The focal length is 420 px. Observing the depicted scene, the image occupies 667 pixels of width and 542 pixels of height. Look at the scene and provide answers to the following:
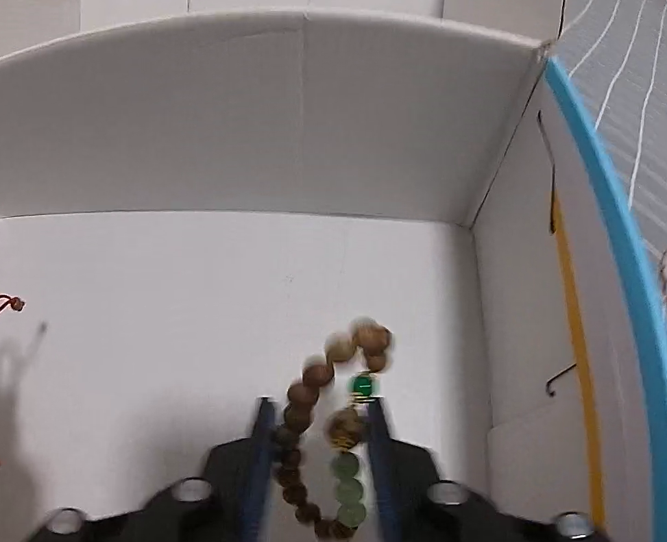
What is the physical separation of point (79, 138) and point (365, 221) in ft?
0.529

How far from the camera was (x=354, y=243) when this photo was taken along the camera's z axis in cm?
22.5

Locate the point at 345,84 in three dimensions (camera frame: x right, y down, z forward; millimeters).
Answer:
(5, -76, 160)

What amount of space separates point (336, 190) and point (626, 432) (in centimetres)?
17.3

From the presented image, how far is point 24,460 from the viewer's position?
156 millimetres

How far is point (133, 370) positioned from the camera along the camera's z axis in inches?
7.30

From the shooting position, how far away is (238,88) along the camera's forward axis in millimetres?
162

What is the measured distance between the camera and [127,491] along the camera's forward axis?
0.155m

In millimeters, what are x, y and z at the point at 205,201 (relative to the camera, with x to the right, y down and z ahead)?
(-70, -40, 226)

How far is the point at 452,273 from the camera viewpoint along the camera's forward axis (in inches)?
8.60

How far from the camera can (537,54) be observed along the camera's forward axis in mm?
136

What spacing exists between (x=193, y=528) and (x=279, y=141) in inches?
6.50

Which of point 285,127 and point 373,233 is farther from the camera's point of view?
point 373,233

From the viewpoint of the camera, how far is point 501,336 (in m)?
0.180

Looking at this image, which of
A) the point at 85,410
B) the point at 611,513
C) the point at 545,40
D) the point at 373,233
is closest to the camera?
the point at 611,513

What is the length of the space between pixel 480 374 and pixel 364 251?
0.087m

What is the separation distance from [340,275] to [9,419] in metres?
0.198

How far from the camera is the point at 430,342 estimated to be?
0.652 feet

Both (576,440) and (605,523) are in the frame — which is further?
(576,440)

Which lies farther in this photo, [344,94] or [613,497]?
[344,94]

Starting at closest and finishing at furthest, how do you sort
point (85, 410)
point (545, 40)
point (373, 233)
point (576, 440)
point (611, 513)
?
point (611, 513) < point (576, 440) < point (545, 40) < point (85, 410) < point (373, 233)

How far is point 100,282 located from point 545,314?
21.7 centimetres

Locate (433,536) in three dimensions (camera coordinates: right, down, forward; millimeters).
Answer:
(17, 44, 59)
